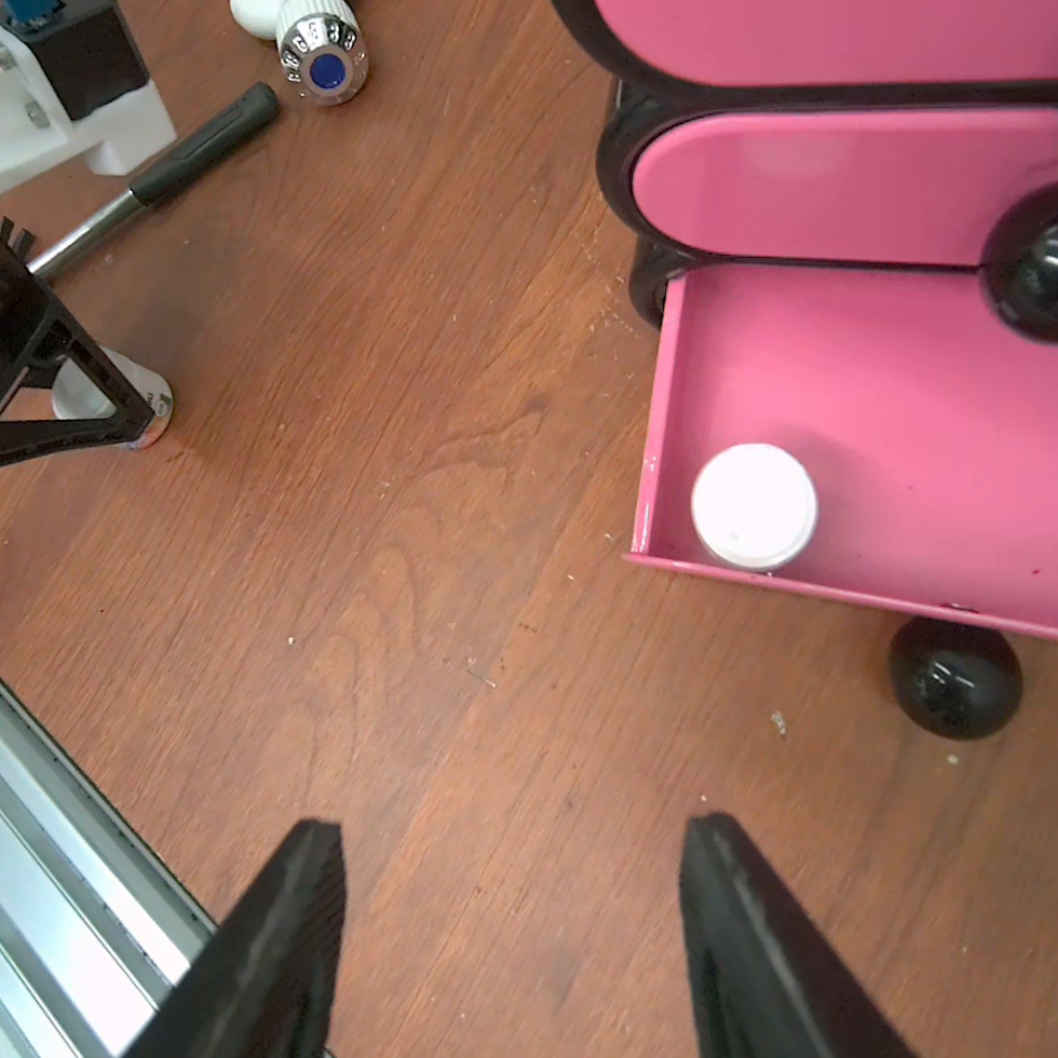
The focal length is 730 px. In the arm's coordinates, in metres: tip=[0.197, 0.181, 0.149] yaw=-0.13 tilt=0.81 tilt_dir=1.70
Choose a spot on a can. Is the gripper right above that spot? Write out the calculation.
Can: pixel (95, 392)
Spot straight below the gripper: (649, 771)
Offset right in the image ≈ -0.207 m
Offset up in the image ≈ 0.126 m
Image right, in the arm's axes = (cos(yaw), sin(yaw)) = (cos(-0.13), sin(-0.13)) = (0.992, -0.130)
Image up, in the arm's axes = (-sin(yaw), cos(yaw)) = (0.130, 0.992)
Move = offset right * image right + offset up * image up = -0.207 * (0.992, -0.130) + 0.126 * (0.130, 0.992) = (-0.189, 0.152) m
Target = tip + move = (0.197, 0.181) + (-0.189, 0.152) = (0.008, 0.333) m
Length of the move = sqrt((-0.189)^2 + 0.152^2) = 0.243 m
Lined up (within 0.02 m)? 0.243 >= 0.02, so no
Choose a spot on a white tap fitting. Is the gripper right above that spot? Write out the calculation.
White tap fitting: pixel (333, 3)
Spot straight below the gripper: (649, 771)
Offset right in the image ≈ -0.123 m
Offset up in the image ≈ 0.293 m
Image right, in the arm's axes = (cos(yaw), sin(yaw)) = (cos(-0.13), sin(-0.13)) = (0.992, -0.130)
Image up, in the arm's axes = (-sin(yaw), cos(yaw)) = (0.130, 0.992)
Move = offset right * image right + offset up * image up = -0.123 * (0.992, -0.130) + 0.293 * (0.130, 0.992) = (-0.084, 0.307) m
Target = tip + move = (0.197, 0.181) + (-0.084, 0.307) = (0.113, 0.488) m
Length of the move = sqrt((-0.084)^2 + 0.307^2) = 0.318 m
Lined up (within 0.02 m)? 0.318 >= 0.02, so no
